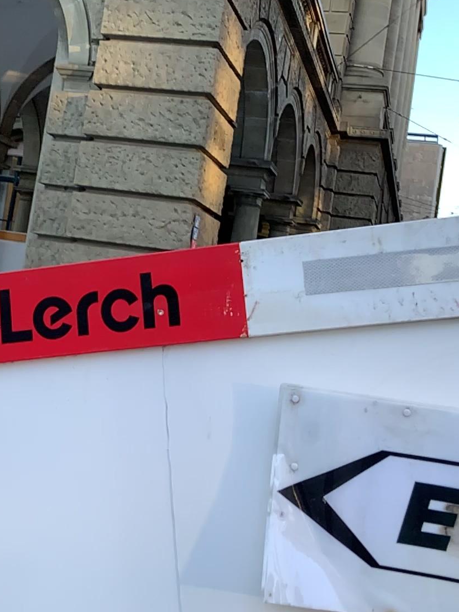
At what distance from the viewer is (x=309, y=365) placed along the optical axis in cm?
135

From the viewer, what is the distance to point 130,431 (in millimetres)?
1398

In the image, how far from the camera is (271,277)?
1.35 metres

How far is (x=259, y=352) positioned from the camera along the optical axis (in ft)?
4.47

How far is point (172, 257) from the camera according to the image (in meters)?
1.40

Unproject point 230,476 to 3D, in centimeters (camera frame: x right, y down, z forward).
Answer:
(0, 26, 136)

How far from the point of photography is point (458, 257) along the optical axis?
129 centimetres

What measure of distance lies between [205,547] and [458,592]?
36 cm

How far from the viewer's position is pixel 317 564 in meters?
1.31

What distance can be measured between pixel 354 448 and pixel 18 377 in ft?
1.78

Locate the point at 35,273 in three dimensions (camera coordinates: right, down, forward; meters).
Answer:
(-0.32, -0.05, 1.42)

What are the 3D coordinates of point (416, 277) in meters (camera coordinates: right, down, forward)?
(0.27, -0.04, 1.31)

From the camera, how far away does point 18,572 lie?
1.41 m

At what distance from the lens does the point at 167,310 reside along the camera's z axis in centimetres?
137

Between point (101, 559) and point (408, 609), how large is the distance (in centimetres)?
46
